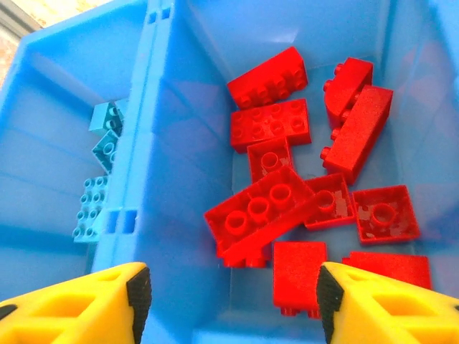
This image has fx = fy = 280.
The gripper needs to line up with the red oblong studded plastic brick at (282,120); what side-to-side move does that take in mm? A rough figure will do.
right 40

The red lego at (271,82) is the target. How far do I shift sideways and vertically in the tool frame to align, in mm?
right 31 / up 37

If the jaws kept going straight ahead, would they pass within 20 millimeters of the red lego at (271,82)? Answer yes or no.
no

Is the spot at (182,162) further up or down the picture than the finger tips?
up

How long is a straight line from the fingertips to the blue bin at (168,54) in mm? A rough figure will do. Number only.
135

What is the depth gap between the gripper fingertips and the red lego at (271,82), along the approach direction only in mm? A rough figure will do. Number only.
168

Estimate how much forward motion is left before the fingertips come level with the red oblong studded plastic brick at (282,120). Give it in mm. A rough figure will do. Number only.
149

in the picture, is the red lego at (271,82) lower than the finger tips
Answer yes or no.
no

